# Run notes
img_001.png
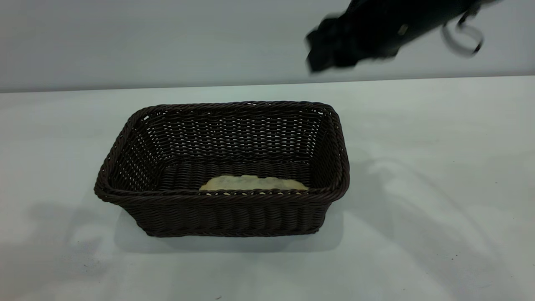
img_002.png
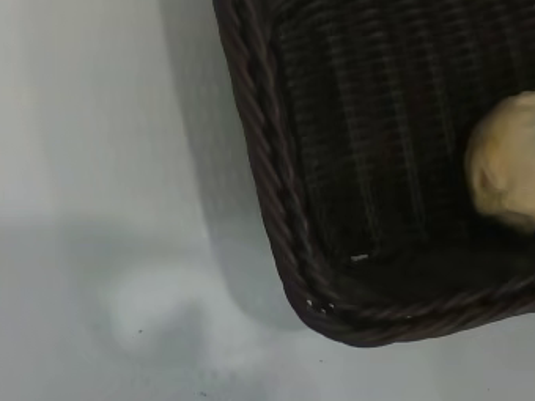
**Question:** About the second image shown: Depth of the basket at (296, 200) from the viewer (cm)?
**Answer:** Its depth is about 37.7 centimeters.

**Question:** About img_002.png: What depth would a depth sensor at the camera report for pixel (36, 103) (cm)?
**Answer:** I'd say 45.1 centimeters.

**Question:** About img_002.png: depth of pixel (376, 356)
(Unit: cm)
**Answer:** Maybe 47.2 centimeters.

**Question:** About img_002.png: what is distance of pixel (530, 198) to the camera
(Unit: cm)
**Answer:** That's 42.2 centimeters.

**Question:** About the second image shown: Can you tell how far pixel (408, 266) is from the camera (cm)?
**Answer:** Roughly 44.6 centimeters.

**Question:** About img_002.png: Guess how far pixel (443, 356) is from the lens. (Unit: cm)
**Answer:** 47.9 centimeters or so.

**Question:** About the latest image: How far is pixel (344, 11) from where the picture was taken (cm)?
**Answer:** Roughly 46.4 centimeters.

